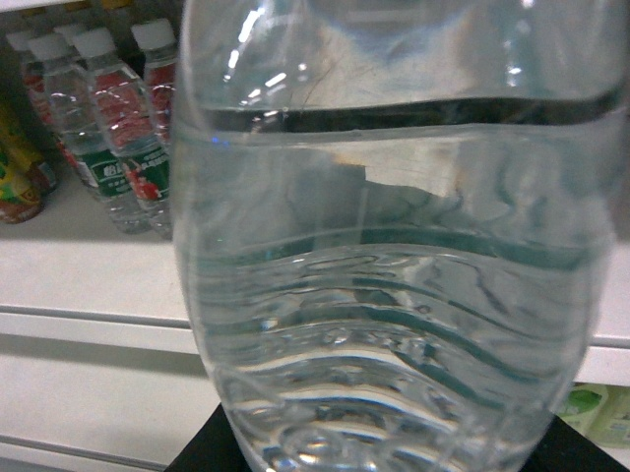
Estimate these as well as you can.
Q: I need to know if the surface at (565,441) is closer than 10 cm to the camera. (Y/N)
A: Y
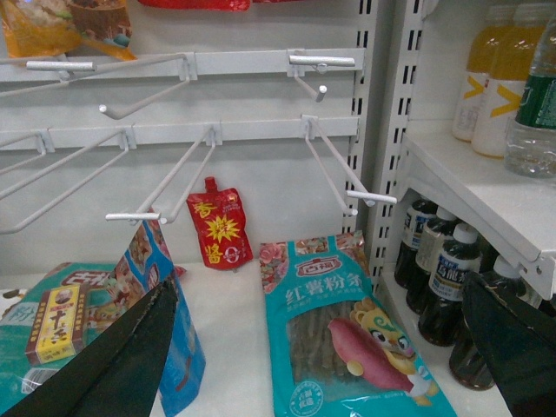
Q: I need to know if the surface at (10,34) is closer than 18 cm to the camera. (Y/N)
A: N
